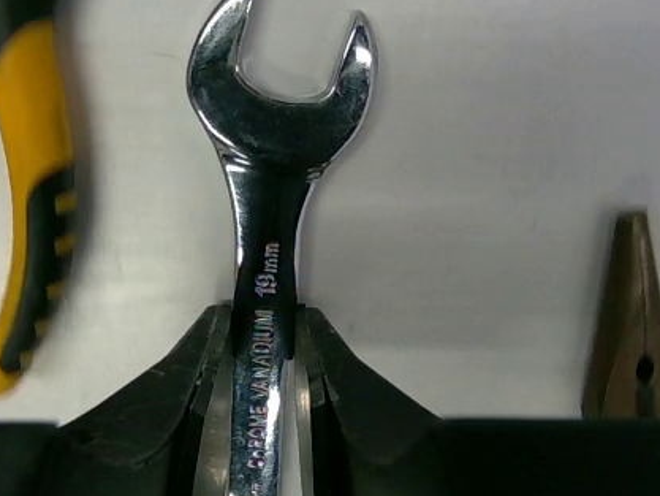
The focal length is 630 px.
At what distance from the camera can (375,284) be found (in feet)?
0.48

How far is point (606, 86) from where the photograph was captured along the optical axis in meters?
0.13

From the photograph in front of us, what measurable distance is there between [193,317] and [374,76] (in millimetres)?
68

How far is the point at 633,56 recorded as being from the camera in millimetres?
131

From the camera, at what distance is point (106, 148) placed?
0.13 meters

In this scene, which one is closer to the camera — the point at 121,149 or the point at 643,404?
the point at 121,149

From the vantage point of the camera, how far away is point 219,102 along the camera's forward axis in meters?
0.12

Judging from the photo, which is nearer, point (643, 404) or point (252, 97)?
point (252, 97)

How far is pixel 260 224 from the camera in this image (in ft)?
0.43

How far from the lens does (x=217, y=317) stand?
130mm

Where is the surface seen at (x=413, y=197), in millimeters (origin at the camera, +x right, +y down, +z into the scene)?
(18, -11, 139)

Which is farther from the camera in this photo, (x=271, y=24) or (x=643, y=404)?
(x=643, y=404)

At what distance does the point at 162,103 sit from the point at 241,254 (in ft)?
0.12

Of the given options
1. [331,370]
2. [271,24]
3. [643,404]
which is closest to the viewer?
[331,370]

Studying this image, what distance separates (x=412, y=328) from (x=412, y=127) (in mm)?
48

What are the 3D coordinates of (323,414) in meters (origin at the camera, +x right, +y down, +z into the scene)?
(-0.001, 0.022, 0.084)

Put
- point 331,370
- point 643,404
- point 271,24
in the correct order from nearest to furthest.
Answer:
point 331,370, point 271,24, point 643,404

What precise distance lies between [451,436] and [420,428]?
0.143 ft

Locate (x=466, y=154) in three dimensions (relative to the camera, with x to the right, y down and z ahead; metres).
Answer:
(0.029, -0.020, 0.136)

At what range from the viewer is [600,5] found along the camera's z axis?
0.13 metres

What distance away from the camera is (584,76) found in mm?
131

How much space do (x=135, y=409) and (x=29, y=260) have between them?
0.06m

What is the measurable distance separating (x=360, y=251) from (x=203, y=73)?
0.05 metres
